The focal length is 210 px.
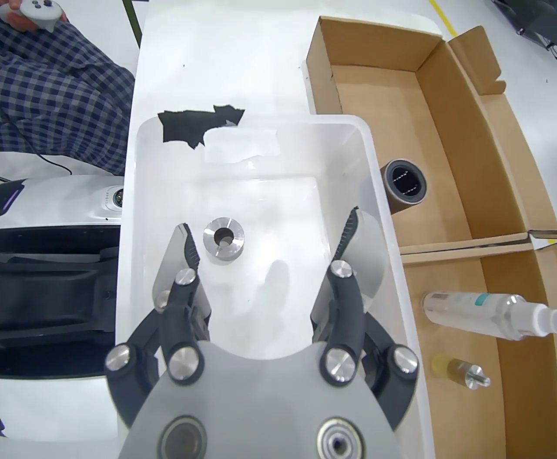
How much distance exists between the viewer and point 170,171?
0.764 ft

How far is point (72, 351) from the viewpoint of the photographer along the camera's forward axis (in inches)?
17.36

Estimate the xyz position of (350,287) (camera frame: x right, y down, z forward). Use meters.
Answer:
(0.030, 0.026, 0.080)

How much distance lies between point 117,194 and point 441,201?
629 mm

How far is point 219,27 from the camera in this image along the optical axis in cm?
32.9

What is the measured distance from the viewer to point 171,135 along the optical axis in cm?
17.5

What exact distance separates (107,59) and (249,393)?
680mm

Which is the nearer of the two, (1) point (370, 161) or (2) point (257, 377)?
(2) point (257, 377)

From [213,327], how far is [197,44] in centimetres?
40.7

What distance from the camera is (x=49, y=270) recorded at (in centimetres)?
46.5

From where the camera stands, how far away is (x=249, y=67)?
31.3 cm

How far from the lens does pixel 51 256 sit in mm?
522

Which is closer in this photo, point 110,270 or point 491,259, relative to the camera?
point 491,259

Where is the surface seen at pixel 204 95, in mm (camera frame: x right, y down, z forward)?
(-97, -179, 290)

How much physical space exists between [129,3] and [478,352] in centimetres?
114.2

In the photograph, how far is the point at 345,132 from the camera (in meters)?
0.194

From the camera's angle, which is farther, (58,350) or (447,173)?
(58,350)

